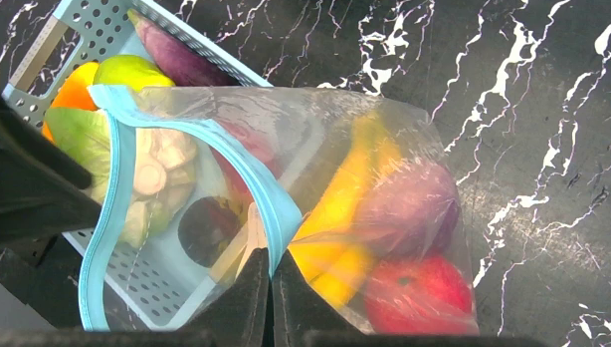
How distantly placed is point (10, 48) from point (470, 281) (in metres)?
0.59

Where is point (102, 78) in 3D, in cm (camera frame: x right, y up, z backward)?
(-19.0, 8.9, -39.6)

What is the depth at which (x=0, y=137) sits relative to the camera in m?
0.22

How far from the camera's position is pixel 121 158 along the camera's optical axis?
121mm

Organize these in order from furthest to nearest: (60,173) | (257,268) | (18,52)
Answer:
(18,52)
(60,173)
(257,268)

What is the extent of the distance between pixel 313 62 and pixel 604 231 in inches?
10.91

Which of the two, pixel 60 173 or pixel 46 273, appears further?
pixel 46 273

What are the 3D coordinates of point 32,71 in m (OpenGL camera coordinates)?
(-0.270, 0.101, -0.411)

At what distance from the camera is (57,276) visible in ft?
1.49

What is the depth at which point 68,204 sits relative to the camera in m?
0.26

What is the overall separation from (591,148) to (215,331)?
363mm

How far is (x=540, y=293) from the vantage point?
33.8cm

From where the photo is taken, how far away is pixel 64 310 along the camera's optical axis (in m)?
0.44

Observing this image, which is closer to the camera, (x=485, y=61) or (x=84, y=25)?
(x=485, y=61)

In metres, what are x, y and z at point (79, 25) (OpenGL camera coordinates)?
(-0.223, 0.145, -0.416)

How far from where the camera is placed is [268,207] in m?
0.09

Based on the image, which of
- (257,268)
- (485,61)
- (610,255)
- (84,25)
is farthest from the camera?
(84,25)

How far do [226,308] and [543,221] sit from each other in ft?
1.07

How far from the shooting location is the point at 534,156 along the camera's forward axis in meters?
0.36

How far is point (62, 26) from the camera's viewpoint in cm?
40.8

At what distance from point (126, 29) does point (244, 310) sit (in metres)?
0.45

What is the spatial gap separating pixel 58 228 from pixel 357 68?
284 millimetres
